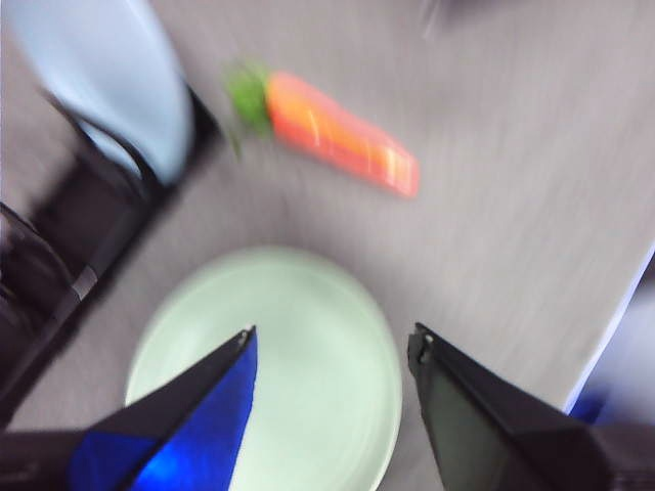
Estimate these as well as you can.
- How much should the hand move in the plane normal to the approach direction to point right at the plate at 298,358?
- It's 27 mm left and 124 mm down in the gripper's frame.
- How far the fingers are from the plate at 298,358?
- Close to 216 mm.
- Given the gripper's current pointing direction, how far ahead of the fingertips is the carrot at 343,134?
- That'd be 283 mm.
